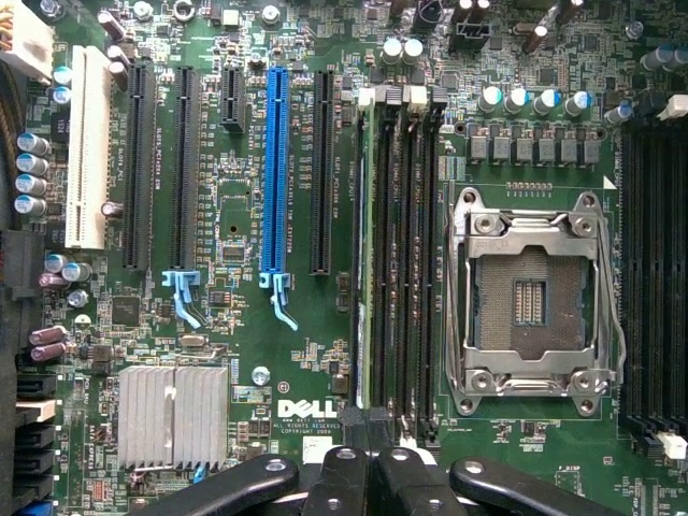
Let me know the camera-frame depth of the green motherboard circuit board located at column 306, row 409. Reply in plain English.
Approximately 19.0cm.
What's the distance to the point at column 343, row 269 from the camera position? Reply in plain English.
About 19.2cm from the camera.
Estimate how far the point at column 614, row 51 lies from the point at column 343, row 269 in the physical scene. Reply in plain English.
Best guess: 16.5cm.
